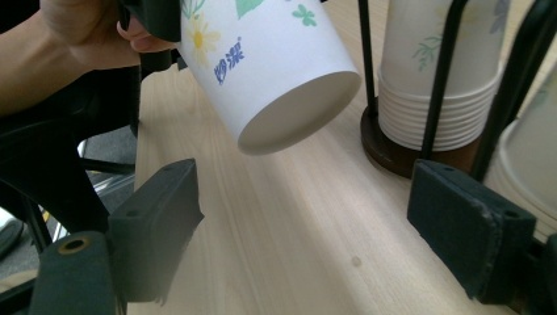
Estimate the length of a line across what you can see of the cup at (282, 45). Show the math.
Physical size ≈ 5.4 cm
Edges: (205, 92), (328, 18)
Size in pixels = √((328 - 205)² + (92 - 18)²) = 144 px
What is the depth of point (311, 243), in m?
0.189
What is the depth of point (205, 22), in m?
0.100
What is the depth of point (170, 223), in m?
0.074
